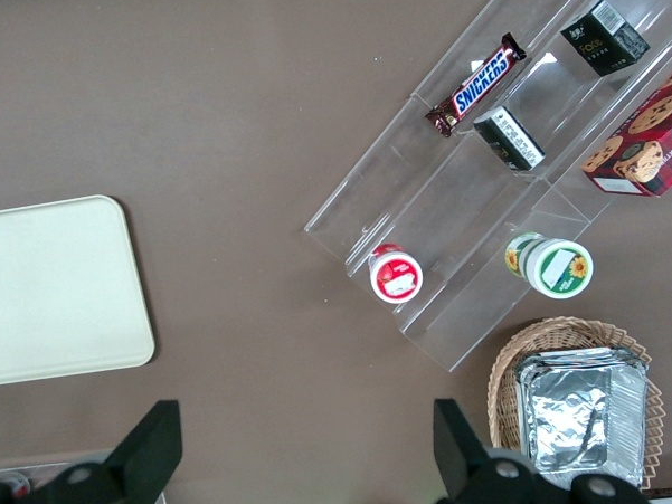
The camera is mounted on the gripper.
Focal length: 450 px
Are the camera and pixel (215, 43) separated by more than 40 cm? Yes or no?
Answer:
yes
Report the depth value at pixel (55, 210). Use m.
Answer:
Around 0.622 m.
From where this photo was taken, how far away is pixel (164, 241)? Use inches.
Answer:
I'd say 24.7 in.
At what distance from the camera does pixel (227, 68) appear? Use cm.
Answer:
Pixel (227, 68) sits about 57.9 cm away.
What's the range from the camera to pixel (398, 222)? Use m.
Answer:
That's 0.614 m.
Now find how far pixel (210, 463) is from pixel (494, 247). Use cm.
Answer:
Best guess: 53.4 cm.
